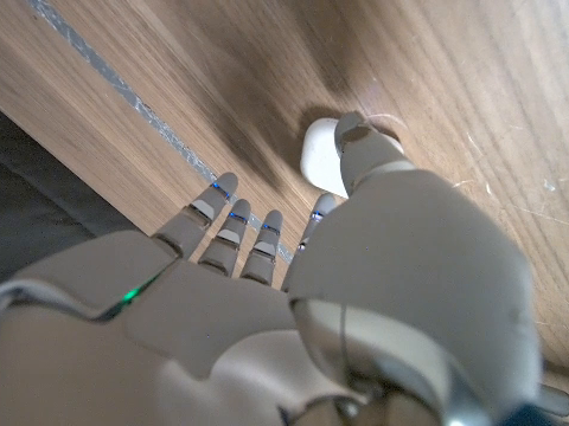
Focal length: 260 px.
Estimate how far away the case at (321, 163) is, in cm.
15.3
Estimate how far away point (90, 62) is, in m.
0.22
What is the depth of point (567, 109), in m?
0.11
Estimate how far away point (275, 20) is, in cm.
13.7
